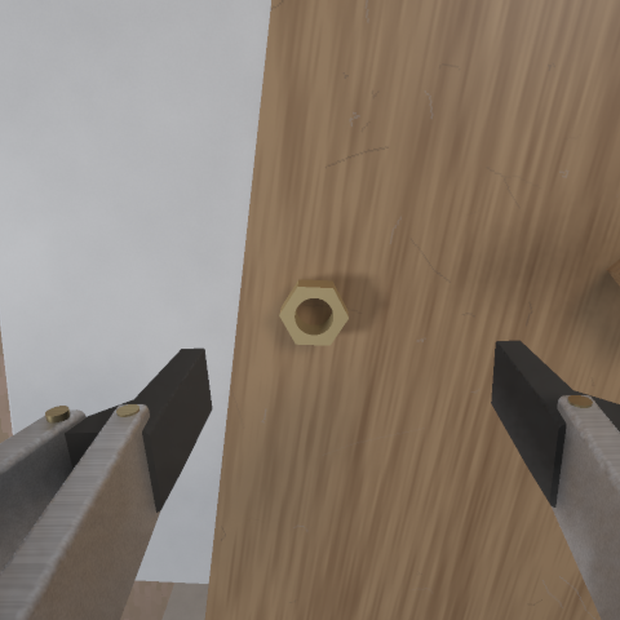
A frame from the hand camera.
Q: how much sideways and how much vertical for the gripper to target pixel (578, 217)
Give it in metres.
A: Right: 0.099 meters, up: 0.033 meters.
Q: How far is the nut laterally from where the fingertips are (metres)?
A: Left: 0.018 meters.
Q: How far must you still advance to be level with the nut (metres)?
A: 0.073 meters.
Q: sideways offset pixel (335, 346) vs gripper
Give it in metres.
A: Left: 0.005 meters.
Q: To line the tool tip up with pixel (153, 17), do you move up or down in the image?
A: Up.
